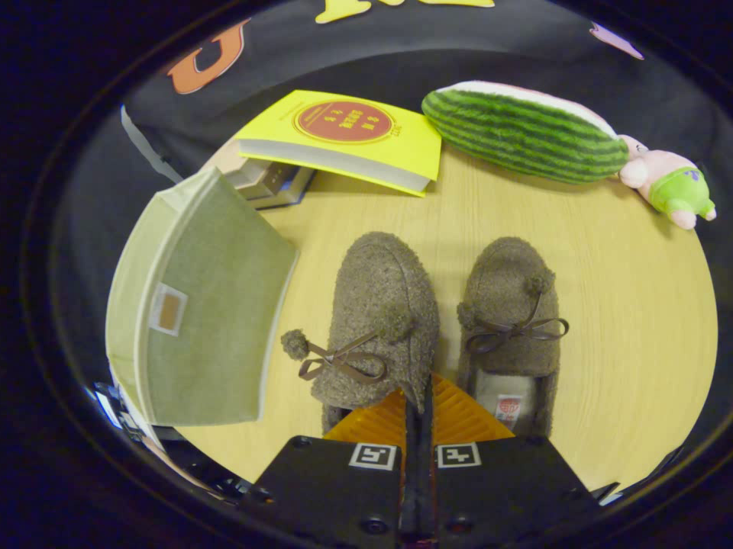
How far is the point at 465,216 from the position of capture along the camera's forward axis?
26.8 cm

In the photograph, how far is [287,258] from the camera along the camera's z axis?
11.54 inches

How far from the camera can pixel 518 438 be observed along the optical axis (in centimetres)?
5.4

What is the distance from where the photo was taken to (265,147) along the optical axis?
0.251 metres

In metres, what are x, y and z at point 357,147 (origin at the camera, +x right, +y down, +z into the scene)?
(-0.019, -0.175, 0.261)

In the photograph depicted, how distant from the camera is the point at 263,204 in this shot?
0.371 metres

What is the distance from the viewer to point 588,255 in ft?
0.642

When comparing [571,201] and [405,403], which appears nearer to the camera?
[405,403]

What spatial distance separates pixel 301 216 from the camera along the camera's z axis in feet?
1.134

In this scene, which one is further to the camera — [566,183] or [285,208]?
[285,208]

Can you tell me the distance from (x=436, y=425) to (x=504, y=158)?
333 millimetres

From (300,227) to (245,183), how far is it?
0.386 ft

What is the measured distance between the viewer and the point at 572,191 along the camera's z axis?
0.777ft

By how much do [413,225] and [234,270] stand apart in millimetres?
206

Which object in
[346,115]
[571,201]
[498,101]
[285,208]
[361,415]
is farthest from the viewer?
[285,208]

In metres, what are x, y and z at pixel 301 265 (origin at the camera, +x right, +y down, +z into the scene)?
(-0.083, -0.013, 0.304)

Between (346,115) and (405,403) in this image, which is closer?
(405,403)

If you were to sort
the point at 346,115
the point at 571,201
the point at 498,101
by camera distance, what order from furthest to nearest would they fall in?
1. the point at 346,115
2. the point at 571,201
3. the point at 498,101

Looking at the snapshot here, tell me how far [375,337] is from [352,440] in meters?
0.067

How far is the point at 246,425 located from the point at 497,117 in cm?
53.6

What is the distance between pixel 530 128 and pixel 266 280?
36.0 cm

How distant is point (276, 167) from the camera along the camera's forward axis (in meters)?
0.308

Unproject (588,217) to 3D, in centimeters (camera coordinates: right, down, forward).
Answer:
(28.2, -9.0, 21.3)
